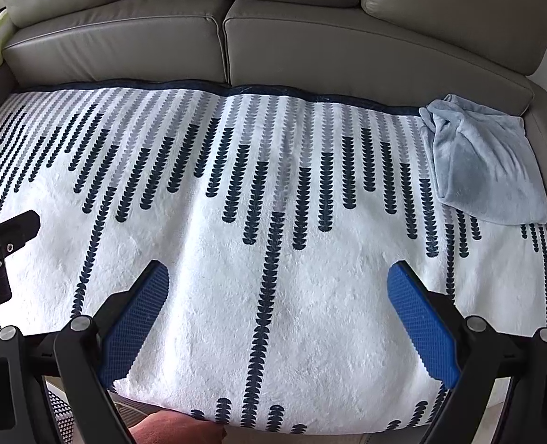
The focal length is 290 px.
Can you tell how far the surface at x=328, y=331 is from the camera?
A) 0.239 m B) 0.117 m C) 0.489 m
C) 0.489 m
Distance from the surface at x=328, y=331 to the surface at x=203, y=334?
A) 0.456 m B) 0.222 m C) 0.108 m
B) 0.222 m
I need to know which of the surface at x=363, y=106 and the surface at x=125, y=189 is farther from the camera.
A) the surface at x=125, y=189 B) the surface at x=363, y=106
B) the surface at x=363, y=106
